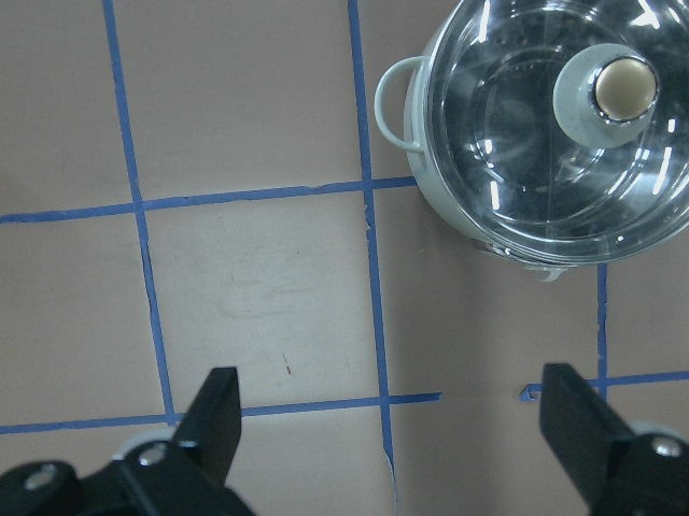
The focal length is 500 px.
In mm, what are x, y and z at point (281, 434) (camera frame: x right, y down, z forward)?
(-80, 199, 561)

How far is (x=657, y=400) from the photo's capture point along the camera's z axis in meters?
0.55

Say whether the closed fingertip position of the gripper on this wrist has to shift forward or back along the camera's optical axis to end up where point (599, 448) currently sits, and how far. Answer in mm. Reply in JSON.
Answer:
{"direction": "back", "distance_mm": 49}

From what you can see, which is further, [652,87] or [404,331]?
[404,331]

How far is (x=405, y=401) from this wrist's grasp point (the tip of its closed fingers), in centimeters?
41.5

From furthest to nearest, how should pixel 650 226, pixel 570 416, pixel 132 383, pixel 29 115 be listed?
pixel 132 383, pixel 29 115, pixel 650 226, pixel 570 416

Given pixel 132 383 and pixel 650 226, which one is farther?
pixel 132 383

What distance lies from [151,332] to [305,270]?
0.592 ft

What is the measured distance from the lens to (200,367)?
54.8 centimetres

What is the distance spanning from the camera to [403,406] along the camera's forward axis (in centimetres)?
55.4

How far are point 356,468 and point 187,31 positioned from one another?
1.620ft

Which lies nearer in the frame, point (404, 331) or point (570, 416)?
point (570, 416)

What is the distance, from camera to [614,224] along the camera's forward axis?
1.379 feet

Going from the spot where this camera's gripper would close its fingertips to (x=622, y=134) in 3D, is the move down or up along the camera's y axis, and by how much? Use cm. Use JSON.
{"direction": "up", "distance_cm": 12.0}

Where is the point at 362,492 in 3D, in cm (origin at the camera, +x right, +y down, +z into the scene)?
(1.0, 26.9, 57.2)

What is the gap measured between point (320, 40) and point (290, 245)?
20.6 cm

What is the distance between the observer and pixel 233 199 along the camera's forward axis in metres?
0.52

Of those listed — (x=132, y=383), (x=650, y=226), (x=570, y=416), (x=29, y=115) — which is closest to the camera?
(x=570, y=416)

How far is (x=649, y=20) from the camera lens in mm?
395

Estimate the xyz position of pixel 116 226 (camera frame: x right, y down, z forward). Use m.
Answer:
(-0.246, -0.031, 0.523)

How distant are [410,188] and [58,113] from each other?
0.36m

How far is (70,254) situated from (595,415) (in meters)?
0.55

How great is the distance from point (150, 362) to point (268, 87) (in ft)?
1.05

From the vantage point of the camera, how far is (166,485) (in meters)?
0.09

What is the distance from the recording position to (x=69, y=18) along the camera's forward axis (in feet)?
1.61

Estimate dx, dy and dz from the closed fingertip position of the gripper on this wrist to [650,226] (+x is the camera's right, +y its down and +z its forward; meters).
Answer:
(0.222, -0.062, 0.235)

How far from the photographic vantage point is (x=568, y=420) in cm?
12.6
